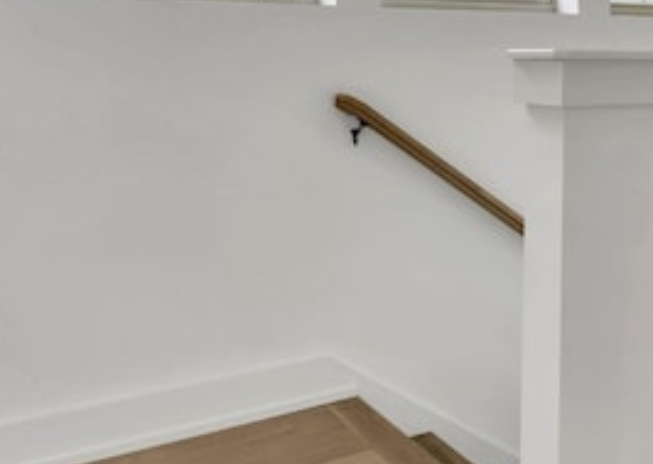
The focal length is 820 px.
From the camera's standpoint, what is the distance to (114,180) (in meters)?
2.24

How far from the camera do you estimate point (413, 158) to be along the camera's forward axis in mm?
2529

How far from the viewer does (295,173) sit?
2.42 m

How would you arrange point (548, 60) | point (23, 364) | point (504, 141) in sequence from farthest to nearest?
point (504, 141), point (23, 364), point (548, 60)

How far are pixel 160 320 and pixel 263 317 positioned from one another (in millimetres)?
285

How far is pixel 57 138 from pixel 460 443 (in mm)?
1562

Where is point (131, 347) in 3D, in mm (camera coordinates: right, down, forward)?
(-505, 295, 2318)

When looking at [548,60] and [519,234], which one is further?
[519,234]

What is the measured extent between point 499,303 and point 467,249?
238 millimetres

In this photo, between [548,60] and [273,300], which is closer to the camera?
[548,60]

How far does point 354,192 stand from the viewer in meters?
2.50

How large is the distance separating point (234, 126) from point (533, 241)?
1071 millimetres

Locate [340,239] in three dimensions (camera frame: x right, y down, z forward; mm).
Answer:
(49, 16, 2497)

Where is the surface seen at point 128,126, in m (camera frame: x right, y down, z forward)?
(-0.51, -0.29, 2.23)

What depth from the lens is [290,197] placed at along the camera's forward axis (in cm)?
242

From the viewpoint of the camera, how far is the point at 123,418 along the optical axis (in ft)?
7.60

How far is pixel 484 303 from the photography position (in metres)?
2.74

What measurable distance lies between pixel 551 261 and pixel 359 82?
3.72 feet

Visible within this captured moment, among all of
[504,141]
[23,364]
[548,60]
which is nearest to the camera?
[548,60]

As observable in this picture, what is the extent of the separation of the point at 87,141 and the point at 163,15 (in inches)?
15.2

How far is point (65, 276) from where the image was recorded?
2239mm

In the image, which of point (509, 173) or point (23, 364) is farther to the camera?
point (509, 173)

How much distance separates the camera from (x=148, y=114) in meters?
2.24
